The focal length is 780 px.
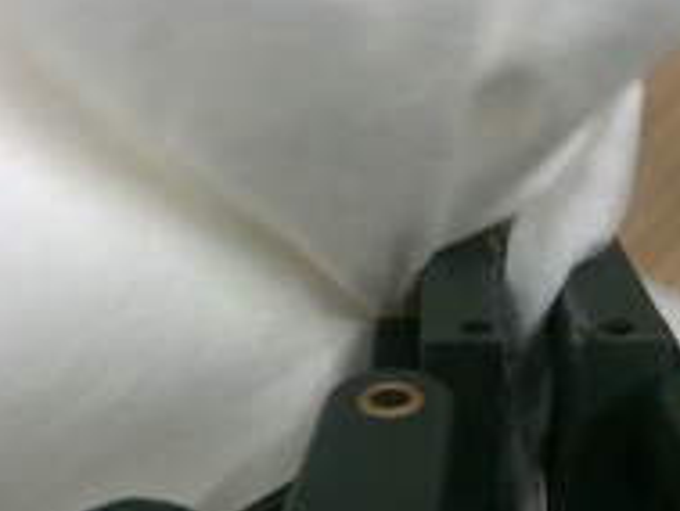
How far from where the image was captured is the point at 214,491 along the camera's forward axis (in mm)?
144

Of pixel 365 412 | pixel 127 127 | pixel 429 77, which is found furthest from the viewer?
pixel 127 127

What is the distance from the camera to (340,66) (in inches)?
4.12

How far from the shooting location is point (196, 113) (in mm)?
122

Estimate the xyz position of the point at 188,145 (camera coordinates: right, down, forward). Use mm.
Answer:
(-23, -17, 127)

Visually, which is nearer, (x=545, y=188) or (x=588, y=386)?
(x=588, y=386)

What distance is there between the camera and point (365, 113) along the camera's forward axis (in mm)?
106

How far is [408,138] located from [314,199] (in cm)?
2.2

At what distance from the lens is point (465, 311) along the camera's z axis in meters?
0.09

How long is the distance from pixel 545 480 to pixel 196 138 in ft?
0.24

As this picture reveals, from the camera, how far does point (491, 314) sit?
3.28 inches

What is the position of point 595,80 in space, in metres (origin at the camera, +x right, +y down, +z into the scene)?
(0.032, -0.022, 0.094)

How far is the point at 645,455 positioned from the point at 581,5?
0.172 feet

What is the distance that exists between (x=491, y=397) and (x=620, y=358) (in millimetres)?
14

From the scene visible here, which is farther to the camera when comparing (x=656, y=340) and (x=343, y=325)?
(x=343, y=325)

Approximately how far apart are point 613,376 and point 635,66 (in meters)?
0.04

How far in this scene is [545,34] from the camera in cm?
9.3

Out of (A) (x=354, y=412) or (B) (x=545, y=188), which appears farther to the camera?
(B) (x=545, y=188)

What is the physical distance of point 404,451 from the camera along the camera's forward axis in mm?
65

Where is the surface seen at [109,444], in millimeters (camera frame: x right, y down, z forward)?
(-39, 32, 139)

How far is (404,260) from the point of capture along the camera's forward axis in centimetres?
11.7

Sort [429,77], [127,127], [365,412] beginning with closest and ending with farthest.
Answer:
[365,412] → [429,77] → [127,127]

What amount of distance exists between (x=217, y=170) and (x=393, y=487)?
7.7 centimetres
